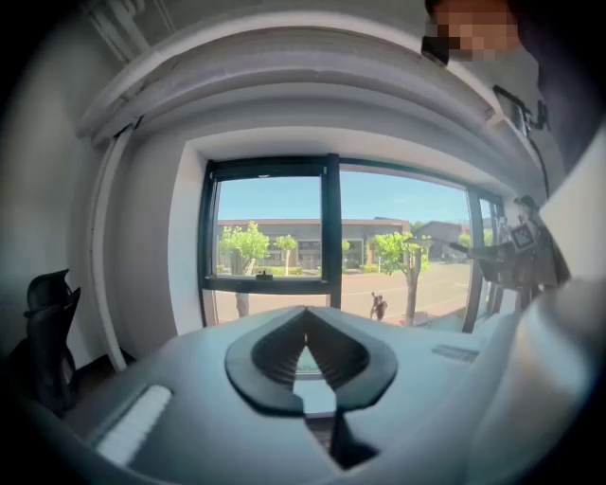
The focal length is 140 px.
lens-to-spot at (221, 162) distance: 810 millimeters.
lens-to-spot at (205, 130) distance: 581 millimeters.
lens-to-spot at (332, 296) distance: 748 millimeters.
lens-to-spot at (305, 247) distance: 906 millimeters.
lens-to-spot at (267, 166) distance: 799 millimeters.
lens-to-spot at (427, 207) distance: 889 millimeters.
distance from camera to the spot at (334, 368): 73 millimeters.
